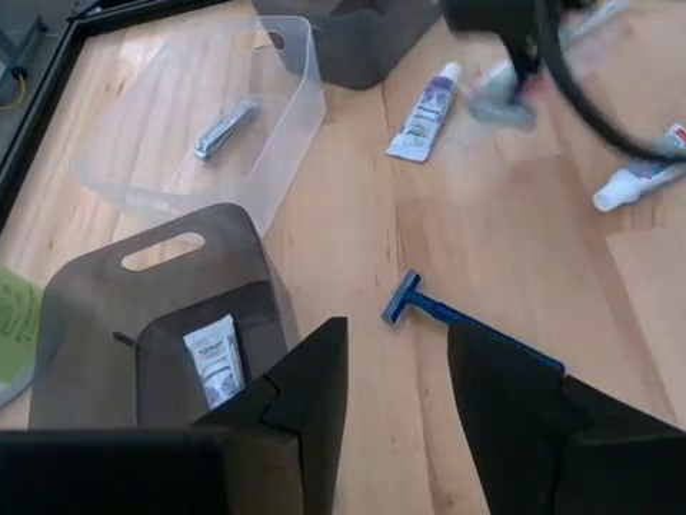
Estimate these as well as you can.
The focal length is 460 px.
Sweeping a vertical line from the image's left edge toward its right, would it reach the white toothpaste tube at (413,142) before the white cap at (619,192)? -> yes
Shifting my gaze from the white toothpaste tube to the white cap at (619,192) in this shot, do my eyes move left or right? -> right
